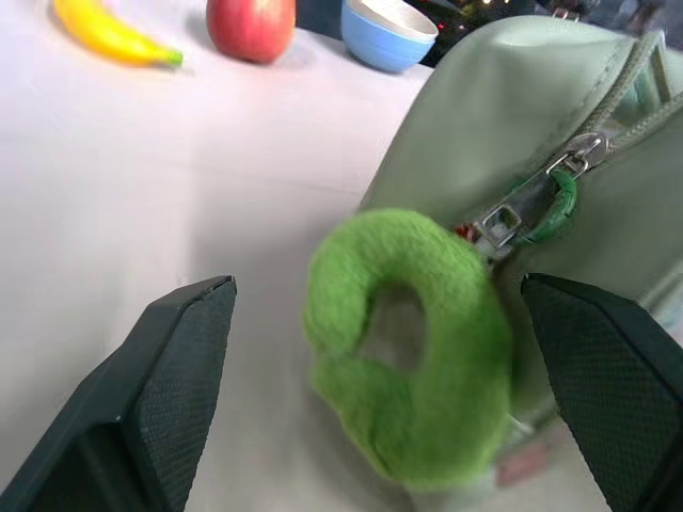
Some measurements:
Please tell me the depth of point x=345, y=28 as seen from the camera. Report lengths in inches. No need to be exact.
21 in.
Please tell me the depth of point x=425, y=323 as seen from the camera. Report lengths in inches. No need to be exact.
4 in.
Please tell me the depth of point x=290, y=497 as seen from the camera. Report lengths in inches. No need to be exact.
6 in.
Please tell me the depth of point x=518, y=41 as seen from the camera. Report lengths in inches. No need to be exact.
5 in.
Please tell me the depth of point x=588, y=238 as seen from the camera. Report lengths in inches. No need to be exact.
4 in.
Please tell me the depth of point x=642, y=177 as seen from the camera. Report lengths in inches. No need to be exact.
4 in.
